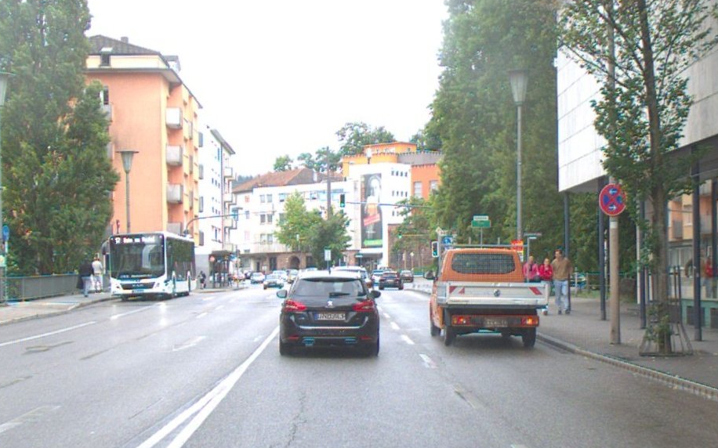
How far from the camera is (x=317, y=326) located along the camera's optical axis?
2141cm

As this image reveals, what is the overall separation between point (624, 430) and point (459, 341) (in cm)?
1212

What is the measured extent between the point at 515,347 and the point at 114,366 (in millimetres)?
8152

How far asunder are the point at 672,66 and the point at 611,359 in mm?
5172

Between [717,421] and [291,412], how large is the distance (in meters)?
4.56

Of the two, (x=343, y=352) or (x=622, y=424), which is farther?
(x=343, y=352)

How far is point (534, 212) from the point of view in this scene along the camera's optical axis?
5577cm

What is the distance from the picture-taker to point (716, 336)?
1006 inches

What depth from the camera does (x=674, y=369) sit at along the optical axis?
18.6 metres

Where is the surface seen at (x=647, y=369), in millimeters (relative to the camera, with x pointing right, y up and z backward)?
(4396, -2107, -19073)

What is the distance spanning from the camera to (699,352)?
2155 centimetres

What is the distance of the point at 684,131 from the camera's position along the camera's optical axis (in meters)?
20.9

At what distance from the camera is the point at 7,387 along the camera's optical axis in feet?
61.1

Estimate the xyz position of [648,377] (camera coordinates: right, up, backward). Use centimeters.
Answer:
(428, -216, -1849)

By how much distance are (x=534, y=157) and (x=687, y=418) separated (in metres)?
41.5

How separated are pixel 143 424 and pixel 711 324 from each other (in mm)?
19109

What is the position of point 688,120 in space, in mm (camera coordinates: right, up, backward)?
(6451, 1930, -24612)

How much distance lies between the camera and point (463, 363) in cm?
2134

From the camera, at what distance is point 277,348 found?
25119 mm
